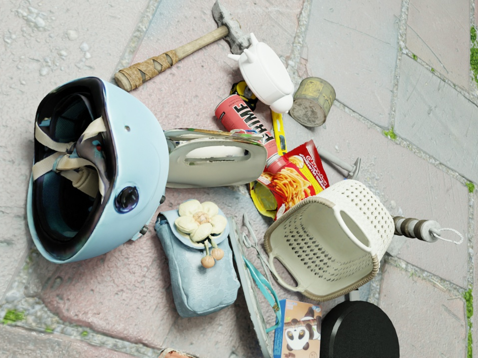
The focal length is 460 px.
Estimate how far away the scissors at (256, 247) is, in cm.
85.4
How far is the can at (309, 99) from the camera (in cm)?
104.3
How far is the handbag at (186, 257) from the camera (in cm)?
77.0
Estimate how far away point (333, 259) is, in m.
0.993
